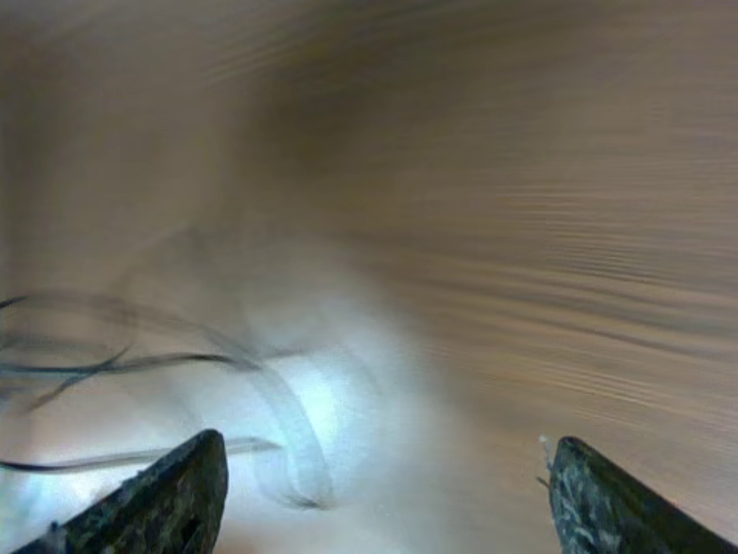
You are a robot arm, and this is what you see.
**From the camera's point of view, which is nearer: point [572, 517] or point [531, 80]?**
Pretty sure it's point [572, 517].

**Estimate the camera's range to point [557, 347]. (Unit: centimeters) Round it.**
I'd estimate 25 centimetres.

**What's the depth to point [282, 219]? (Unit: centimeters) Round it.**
It's 38 centimetres away.

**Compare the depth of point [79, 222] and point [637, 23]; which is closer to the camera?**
Looks like point [637, 23].

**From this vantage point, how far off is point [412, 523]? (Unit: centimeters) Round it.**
Around 33 centimetres.

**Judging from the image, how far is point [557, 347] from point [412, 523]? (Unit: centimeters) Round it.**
Just about 16 centimetres.

